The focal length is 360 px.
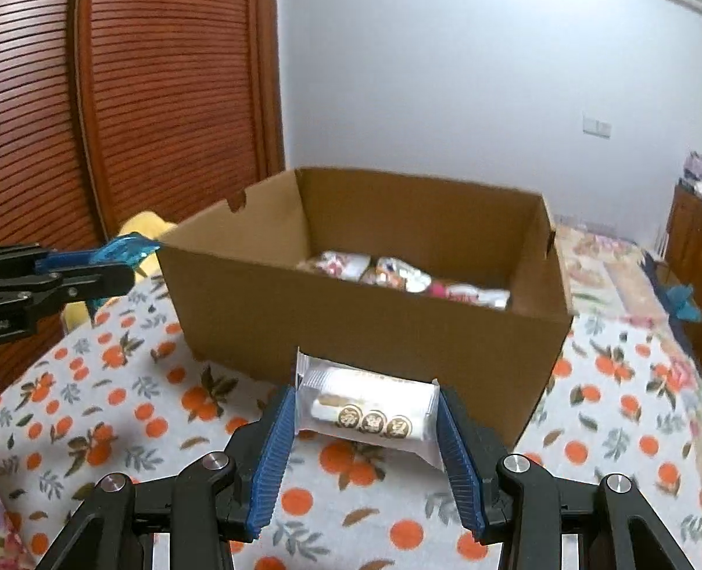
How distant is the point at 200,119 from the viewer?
964 mm

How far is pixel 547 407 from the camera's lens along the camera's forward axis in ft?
0.819

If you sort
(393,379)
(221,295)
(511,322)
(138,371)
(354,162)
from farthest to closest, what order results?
(354,162) > (138,371) > (221,295) > (511,322) > (393,379)

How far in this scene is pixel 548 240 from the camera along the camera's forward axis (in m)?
0.257

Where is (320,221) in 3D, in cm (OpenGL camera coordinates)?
(-4.0, 8.3, -46.1)

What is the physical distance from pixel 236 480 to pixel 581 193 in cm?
219.9

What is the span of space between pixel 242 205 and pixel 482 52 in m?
1.867

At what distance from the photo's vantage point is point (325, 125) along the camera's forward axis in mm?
2141

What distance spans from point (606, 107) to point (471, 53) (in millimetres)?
801

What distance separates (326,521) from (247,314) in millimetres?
151

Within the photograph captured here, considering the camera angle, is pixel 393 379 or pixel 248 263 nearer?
pixel 393 379

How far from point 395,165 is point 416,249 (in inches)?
71.87

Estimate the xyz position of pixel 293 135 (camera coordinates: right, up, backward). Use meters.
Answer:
(-0.396, 1.014, -2.254)

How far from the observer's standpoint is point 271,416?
9.2cm

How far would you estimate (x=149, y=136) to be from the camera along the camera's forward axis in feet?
2.645

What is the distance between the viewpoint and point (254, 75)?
1.116 m

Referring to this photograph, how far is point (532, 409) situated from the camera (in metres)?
0.194

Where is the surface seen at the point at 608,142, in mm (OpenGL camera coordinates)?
(1409, 814, -1485)

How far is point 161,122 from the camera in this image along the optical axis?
2.721 ft

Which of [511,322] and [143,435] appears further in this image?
[143,435]

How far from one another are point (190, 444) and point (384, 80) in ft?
6.919

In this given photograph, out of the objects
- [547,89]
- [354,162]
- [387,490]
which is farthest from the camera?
[354,162]

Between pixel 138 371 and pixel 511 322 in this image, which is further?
pixel 138 371
